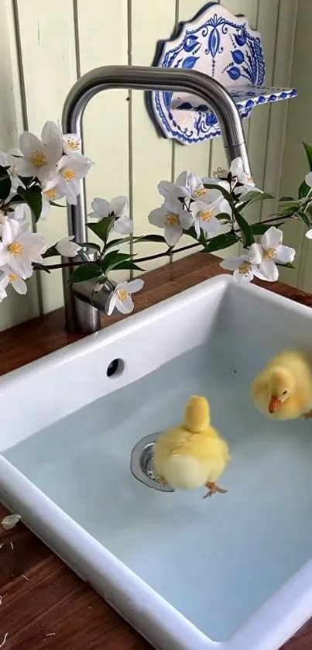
real length of the chrome faucet at (73, 119)?
a: 0.20 m b: 1.16 m c: 0.65 m d: 0.37 m
d
To pick up the chrome faucet at (73, 119), how wide is it across?
a: 0.25 m b: 0.44 m
a
Does the yellow duckling at (192, 451) measure wider than 0.07 m across?
a: No b: Yes
b
